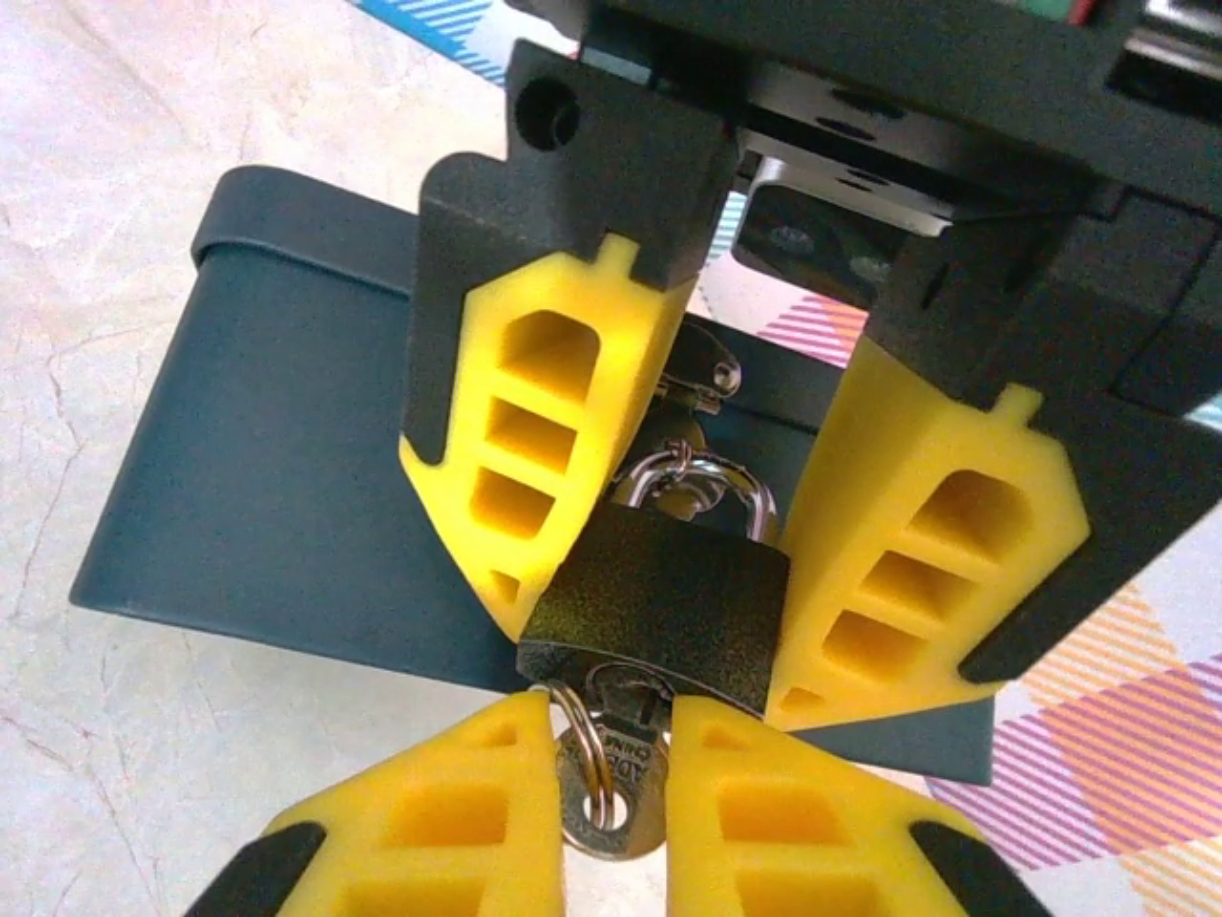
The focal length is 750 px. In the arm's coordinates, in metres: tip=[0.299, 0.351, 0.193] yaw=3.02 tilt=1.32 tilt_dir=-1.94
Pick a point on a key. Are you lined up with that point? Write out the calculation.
Key: pixel (608, 788)
Spot straight below the gripper: (599, 750)
Gap right in the picture: about 0.003 m
Gap up in the picture: about -0.005 m
Picture right, in the arm's axes = (cos(yaw), sin(yaw)) = (cos(3.02), sin(3.02)) = (-0.993, 0.121)
Picture up, in the arm's axes = (-sin(yaw), cos(yaw)) = (-0.121, -0.993)
Move = gap right * picture right + gap up * picture up = 0.003 * (-0.993, 0.121) + (-0.005) * (-0.121, -0.993) = (-0.002, 0.005) m
Target = tip + move = (0.299, 0.351) + (-0.002, 0.005) = (0.297, 0.356) m
Length of the move = sqrt((-0.002)^2 + 0.005^2) = 0.005 m
Lined up (within 0.02 m)? 0.005 < 0.02, so yes
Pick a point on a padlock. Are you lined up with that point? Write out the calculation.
Padlock: pixel (659, 608)
Spot straight below the gripper: (599, 750)
Gap right in the picture: about -0.001 m
Gap up in the picture: about 0.014 m
Picture right, in the arm's axes = (cos(yaw), sin(yaw)) = (cos(3.02), sin(3.02)) = (-0.993, 0.121)
Picture up, in the arm's axes = (-sin(yaw), cos(yaw)) = (-0.121, -0.993)
Move = gap right * picture right + gap up * picture up = -0.001 * (-0.993, 0.121) + 0.014 * (-0.121, -0.993) = (-0.001, -0.014) m
Target = tip + move = (0.299, 0.351) + (-0.001, -0.014) = (0.298, 0.337) m
Length of the move = sqrt((-0.001)^2 + (-0.014)^2) = 0.014 m
Lined up (within 0.02 m)? 0.014 < 0.02, so yes
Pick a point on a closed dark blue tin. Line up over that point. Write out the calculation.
Closed dark blue tin: pixel (287, 476)
Spot straight below the gripper: (599, 750)
Gap right in the picture: about -0.041 m
Gap up in the picture: about 0.039 m
Picture right, in the arm's axes = (cos(yaw), sin(yaw)) = (cos(3.02), sin(3.02)) = (-0.993, 0.121)
Picture up, in the arm's axes = (-sin(yaw), cos(yaw)) = (-0.121, -0.993)
Move = gap right * picture right + gap up * picture up = -0.041 * (-0.993, 0.121) + 0.039 * (-0.121, -0.993) = (0.036, -0.044) m
Target = tip + move = (0.299, 0.351) + (0.036, -0.044) = (0.335, 0.307) m
Length of the move = sqrt(0.036^2 + (-0.044)^2) = 0.057 m
Lined up already (within 0.02 m)? 0.057 >= 0.02, so no
